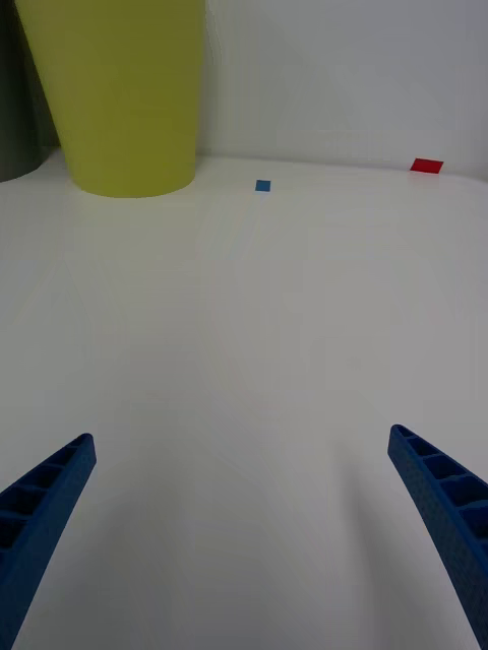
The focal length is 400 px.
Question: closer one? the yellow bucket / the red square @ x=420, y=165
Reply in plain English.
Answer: The yellow bucket, by the look of it.

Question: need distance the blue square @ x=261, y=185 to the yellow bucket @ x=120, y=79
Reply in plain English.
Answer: Around 21.0 cm, point to point.

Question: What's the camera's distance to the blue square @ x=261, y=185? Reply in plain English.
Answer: Roughly 52.7 cm.

